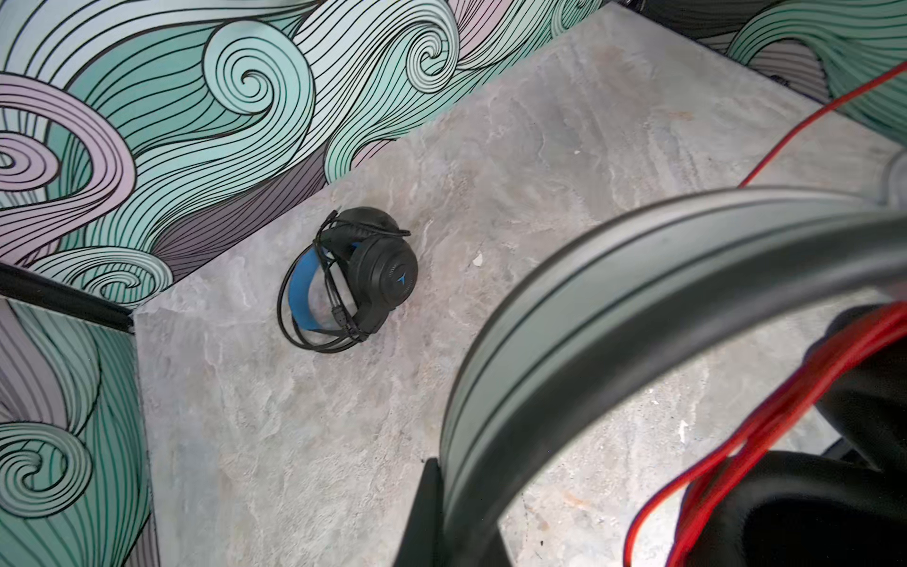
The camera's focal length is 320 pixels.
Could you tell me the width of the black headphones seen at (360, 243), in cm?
24.0 cm
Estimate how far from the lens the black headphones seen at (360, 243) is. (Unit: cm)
44.0 cm
